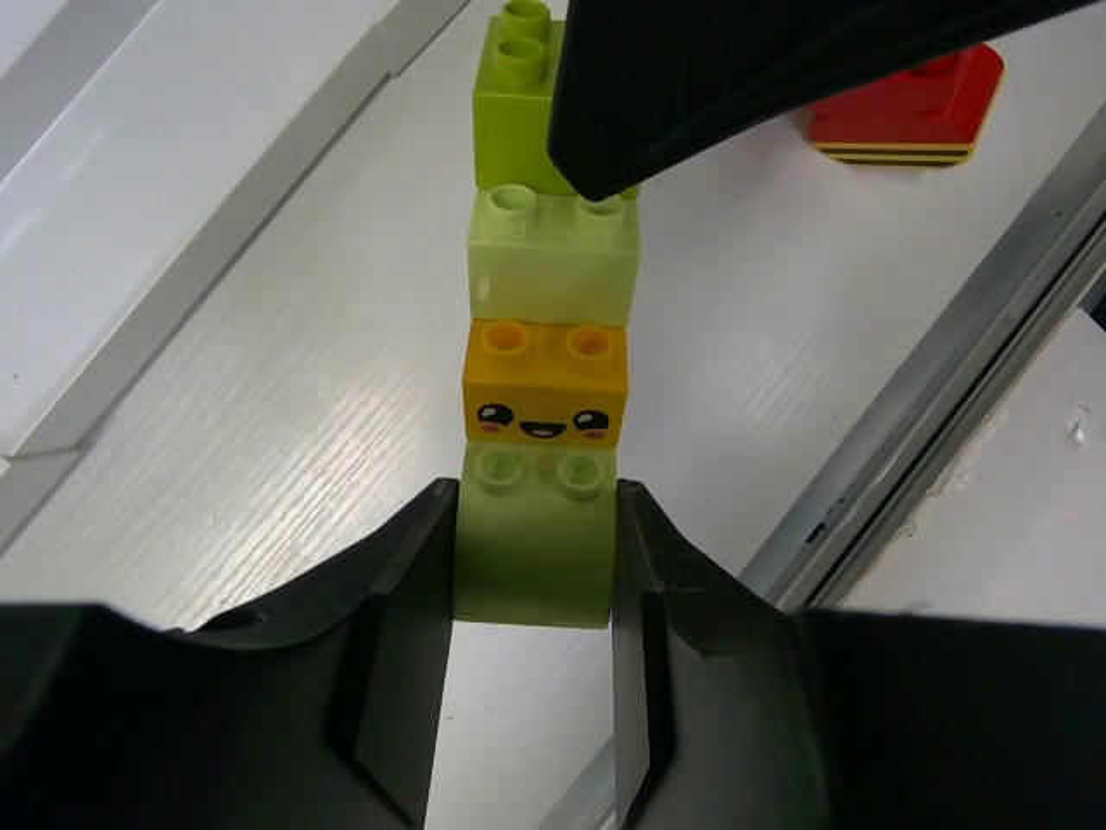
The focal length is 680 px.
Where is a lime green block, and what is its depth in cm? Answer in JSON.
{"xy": [536, 510], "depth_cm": 13.3}
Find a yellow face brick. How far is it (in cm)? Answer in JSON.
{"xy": [546, 384], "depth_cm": 12.8}
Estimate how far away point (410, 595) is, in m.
0.097
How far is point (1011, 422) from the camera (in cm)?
30.3
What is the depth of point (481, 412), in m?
0.133
